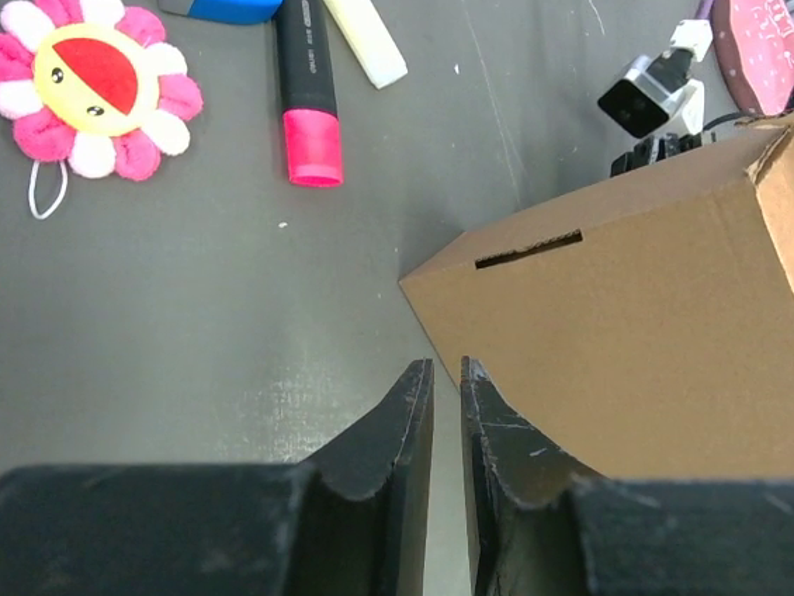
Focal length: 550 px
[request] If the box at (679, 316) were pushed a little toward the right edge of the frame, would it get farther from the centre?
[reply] yes
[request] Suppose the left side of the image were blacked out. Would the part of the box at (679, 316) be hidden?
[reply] no
